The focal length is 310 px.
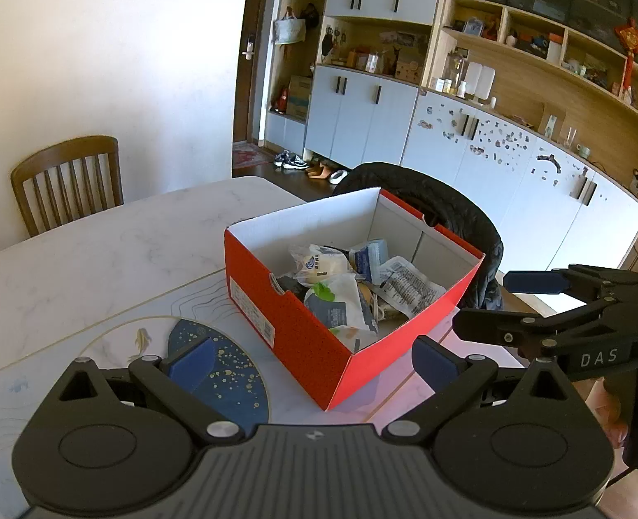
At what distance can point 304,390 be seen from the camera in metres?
0.317

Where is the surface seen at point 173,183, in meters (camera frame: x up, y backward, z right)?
(0.340, -1.244, -0.648)

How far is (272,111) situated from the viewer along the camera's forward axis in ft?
9.309

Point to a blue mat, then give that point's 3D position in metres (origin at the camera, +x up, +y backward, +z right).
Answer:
(231, 373), at (-0.126, -0.318, -0.097)

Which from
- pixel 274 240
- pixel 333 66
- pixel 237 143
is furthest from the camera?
pixel 237 143

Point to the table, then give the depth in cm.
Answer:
(90, 258), 41.2 cm

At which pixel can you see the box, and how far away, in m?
[300,332], 0.281 m

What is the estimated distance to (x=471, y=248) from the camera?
1.326 feet

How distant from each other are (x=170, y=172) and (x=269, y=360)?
1.160m

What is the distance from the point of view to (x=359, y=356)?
0.242 metres

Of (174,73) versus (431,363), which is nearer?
(431,363)

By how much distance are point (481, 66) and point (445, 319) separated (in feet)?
6.740

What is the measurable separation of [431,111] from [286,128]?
4.951 ft

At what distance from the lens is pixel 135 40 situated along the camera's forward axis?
2.501 feet

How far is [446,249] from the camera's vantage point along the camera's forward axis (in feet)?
1.429

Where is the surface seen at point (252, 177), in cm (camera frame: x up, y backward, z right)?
(19.9, -71.8, -16.1)

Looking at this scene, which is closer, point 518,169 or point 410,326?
point 410,326

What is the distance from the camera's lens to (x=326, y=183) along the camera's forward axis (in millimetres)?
2613

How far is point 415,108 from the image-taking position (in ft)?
6.005

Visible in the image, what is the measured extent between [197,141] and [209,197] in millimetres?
779

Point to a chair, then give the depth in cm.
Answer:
(68,175), 84.9 cm
